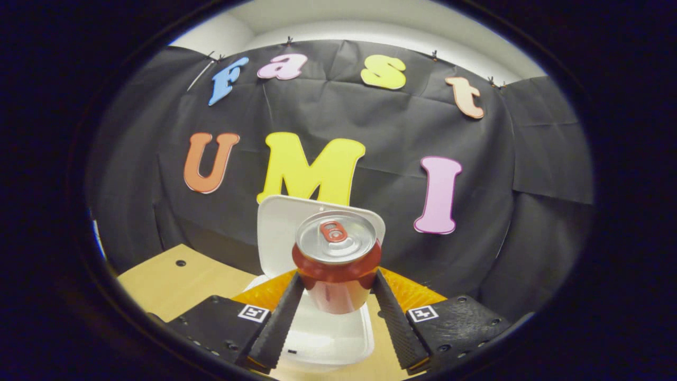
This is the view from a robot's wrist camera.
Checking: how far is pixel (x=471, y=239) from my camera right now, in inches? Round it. 20 in, roughly.
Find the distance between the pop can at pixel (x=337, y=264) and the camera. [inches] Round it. It's 4 in away.
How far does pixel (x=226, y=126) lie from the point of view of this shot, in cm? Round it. Roughly 54 cm from the viewpoint.
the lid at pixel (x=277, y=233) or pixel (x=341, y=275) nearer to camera That would be pixel (x=341, y=275).
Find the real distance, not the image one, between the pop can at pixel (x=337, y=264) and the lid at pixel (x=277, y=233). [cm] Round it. Looks like 18 cm.
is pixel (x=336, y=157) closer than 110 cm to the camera Yes
